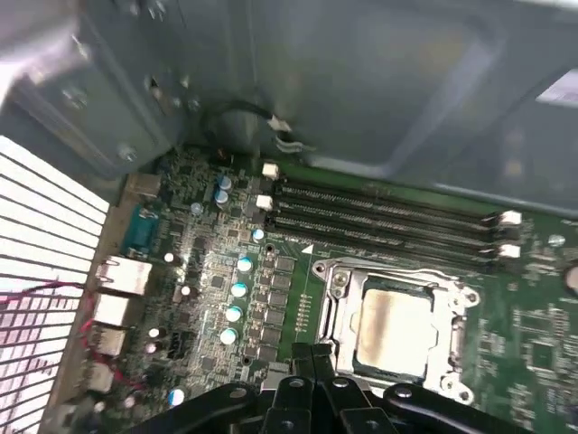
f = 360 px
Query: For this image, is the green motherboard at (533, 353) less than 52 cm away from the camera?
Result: Yes
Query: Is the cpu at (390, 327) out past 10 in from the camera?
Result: No
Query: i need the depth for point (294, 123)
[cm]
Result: 19.2 cm
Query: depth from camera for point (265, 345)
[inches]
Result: 8.1 in
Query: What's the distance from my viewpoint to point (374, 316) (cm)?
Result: 20.5 cm
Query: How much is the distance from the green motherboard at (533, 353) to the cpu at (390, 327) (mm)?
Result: 89 mm
